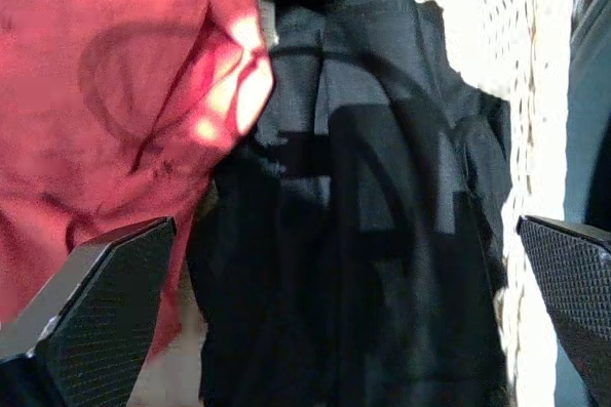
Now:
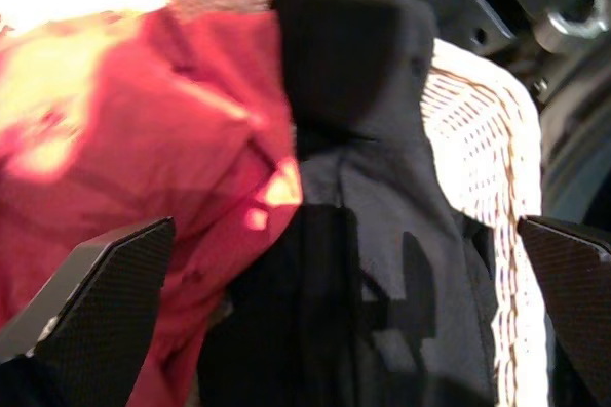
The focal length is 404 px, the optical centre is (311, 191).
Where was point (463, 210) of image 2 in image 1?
[477, 85]
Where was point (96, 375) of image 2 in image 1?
on the gripper
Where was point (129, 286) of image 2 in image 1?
on the gripper
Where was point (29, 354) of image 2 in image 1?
on the gripper
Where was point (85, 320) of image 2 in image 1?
on the gripper
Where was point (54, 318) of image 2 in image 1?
on the gripper
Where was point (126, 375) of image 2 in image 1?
on the gripper
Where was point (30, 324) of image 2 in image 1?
on the gripper
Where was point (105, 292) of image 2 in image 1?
on the gripper
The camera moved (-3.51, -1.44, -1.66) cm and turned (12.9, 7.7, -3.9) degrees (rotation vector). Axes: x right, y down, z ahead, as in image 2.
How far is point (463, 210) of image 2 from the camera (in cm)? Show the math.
Same point in image 1: (477, 85)
Lens distortion: small
Corrected for the turn = (477, 85) rotated by (-12.9, -7.7, 3.9) degrees = (416, 190)
Shift in x = 416 - 463 = -47 px
Pixels from centre = 416 - 311 = 105 px
Depth = (focal length * move right - pixels from centre * move ahead) / shift = (404 * (-3.51) - 105 * (-1.66)) / (-47) = (-1418.04 - (-174.3)) / (-47) = -1243.74 / (-47) = 26.5 cm
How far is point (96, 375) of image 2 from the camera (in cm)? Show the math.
Same point in image 1: it moves with the camera, so can't triangulate
Depth by eye: about 6.8 cm
